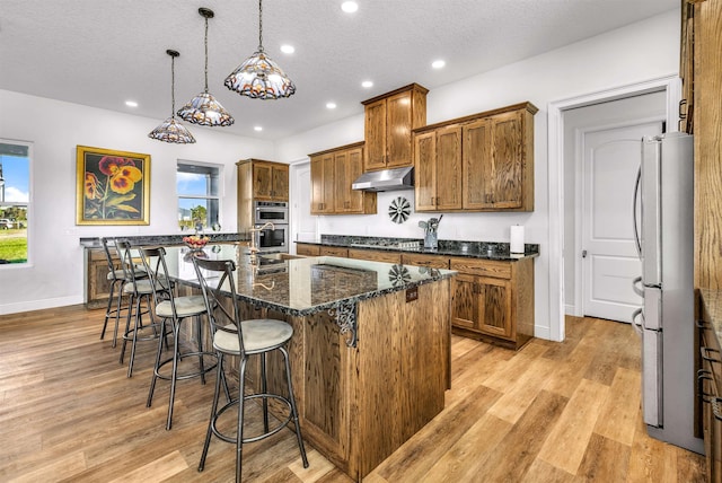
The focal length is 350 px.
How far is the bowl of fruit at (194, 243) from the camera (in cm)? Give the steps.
Edges: (182, 239), (209, 240)
Real size ≈ 29.0 cm
Size in the image = √((209 − 182)² + (240 − 239)²) = 27 px
Depth = focal length × real size / size in the image = 350 × 29.0 / 27 = 375.9 cm
